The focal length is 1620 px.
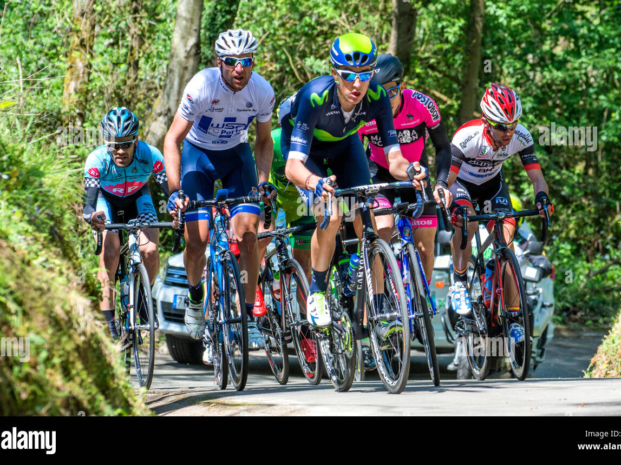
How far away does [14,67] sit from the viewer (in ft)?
61.0

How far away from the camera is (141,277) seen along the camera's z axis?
14.3 m

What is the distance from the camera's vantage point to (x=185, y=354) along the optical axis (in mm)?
20985

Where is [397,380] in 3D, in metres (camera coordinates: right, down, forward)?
(0.59, 1.01, 10.98)

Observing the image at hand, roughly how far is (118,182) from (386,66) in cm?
280

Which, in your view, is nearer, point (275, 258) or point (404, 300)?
point (404, 300)

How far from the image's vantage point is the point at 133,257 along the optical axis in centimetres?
1445

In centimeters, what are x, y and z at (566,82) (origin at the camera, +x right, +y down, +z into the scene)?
(567, -332, 3579)

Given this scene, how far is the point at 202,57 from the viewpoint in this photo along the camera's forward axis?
24.9m

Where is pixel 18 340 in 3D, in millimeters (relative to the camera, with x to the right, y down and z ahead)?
(-1329, 492, 7376)

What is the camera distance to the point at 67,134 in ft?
80.7

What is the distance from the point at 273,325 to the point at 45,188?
5045mm

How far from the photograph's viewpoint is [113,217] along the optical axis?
15276mm

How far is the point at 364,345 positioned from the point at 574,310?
69.4 ft

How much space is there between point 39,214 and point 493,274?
577cm

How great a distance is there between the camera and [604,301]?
32351mm

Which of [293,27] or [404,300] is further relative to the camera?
[293,27]

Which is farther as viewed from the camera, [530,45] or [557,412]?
[530,45]

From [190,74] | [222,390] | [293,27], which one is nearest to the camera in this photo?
[222,390]

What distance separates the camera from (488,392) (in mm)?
11012

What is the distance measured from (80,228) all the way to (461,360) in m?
4.58

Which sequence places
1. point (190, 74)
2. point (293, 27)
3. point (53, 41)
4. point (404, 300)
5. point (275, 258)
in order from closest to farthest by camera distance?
point (404, 300)
point (275, 258)
point (190, 74)
point (53, 41)
point (293, 27)

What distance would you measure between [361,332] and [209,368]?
33.4 feet
